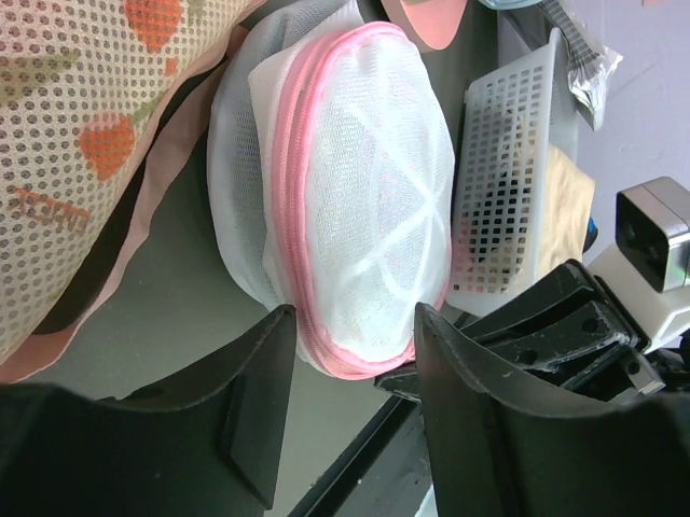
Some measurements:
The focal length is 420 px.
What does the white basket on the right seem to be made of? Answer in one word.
Plastic
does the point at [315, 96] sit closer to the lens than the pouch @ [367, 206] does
Yes
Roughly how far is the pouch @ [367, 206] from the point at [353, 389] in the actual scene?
Measured in 3D, the distance from the pouch @ [367, 206] to the point at [353, 389] is 8.4 inches.
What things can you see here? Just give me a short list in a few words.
Mesh bags, a white basket, robot grippers
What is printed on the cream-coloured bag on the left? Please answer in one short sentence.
It has orange-red shapes with green leaf-like marks.
